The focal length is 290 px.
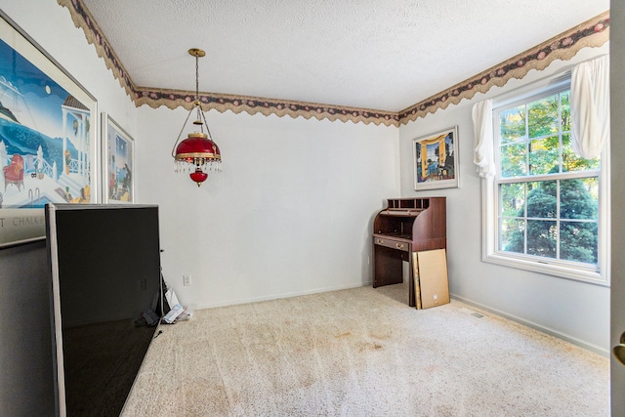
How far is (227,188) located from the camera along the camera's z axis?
3502mm

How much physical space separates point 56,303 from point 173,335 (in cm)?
208

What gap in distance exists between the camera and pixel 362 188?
13.6ft

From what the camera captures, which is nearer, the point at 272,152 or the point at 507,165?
the point at 507,165

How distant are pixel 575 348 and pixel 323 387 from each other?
2.09 metres

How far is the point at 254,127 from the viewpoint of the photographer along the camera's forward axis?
360cm

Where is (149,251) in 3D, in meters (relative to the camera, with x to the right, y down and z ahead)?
(-1.12, 0.30, 1.98)

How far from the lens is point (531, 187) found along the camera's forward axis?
277 cm

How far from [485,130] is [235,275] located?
3.26m

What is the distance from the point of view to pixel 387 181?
14.1 ft

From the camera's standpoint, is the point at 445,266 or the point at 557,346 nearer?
the point at 557,346

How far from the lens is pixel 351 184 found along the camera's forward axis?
4.08 metres

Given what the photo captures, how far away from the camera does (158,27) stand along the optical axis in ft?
7.06

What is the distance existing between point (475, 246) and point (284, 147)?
101 inches

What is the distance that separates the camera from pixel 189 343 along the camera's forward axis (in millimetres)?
2547

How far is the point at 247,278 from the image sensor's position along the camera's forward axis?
3.59 metres

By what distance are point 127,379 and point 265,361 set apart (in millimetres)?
991

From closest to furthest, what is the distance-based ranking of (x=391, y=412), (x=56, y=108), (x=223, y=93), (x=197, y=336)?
(x=56, y=108), (x=391, y=412), (x=197, y=336), (x=223, y=93)

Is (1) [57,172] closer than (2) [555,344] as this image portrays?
Yes

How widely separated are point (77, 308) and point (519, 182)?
3.48 metres

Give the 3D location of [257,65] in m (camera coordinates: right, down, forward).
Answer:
(-0.53, -1.38, 2.77)

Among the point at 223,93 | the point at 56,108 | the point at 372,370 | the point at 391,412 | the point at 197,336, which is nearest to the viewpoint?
the point at 56,108

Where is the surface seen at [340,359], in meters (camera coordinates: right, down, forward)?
(0.22, 1.18, 2.23)
